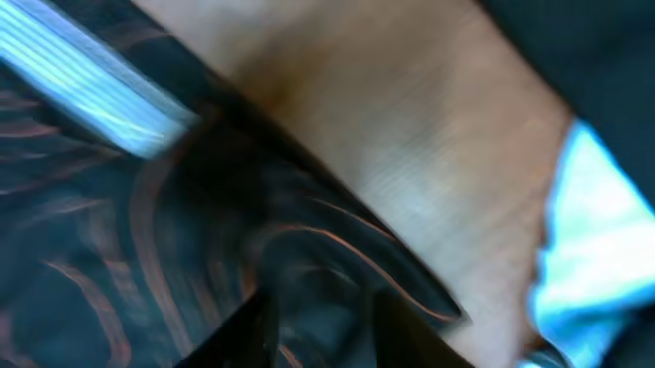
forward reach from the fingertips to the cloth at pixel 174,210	2.7 centimetres.
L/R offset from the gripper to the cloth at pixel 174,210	Left: 5.1 centimetres.
